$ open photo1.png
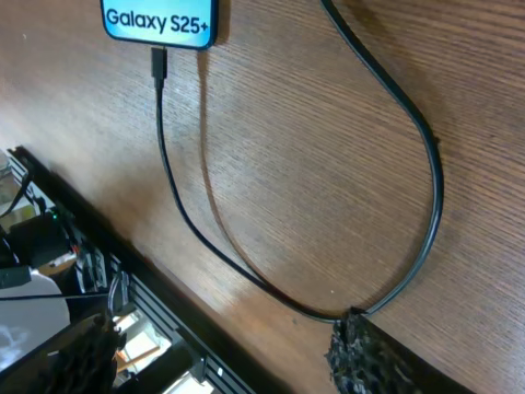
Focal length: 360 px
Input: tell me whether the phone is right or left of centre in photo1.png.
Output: Left
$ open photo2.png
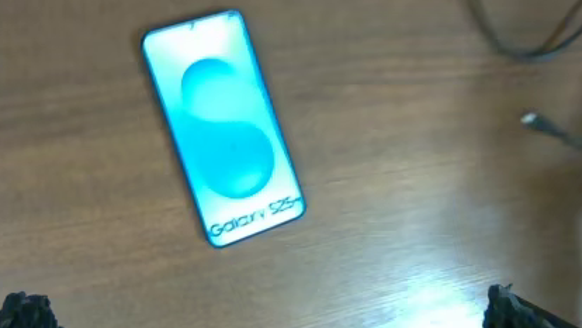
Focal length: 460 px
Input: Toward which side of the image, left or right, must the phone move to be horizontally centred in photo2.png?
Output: Right
